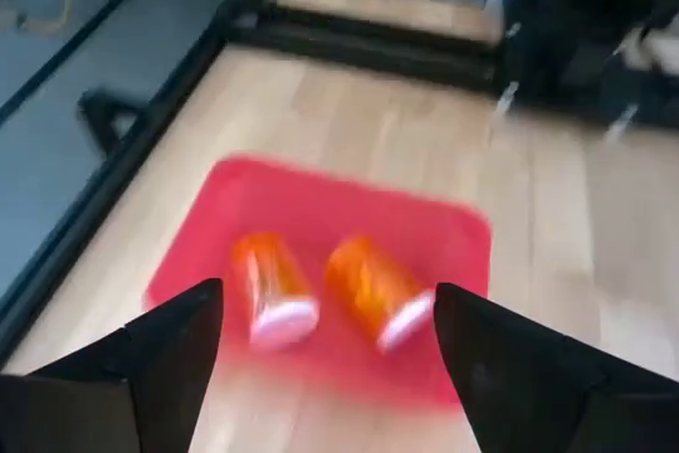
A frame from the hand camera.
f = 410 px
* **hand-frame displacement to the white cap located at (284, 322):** 1.5 centimetres to the left / 7.6 centimetres down / 10.8 centimetres forward
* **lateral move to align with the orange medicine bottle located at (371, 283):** 3.8 centimetres to the right
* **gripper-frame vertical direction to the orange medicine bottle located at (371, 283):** down
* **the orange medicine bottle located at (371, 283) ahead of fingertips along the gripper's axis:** 12.9 centimetres
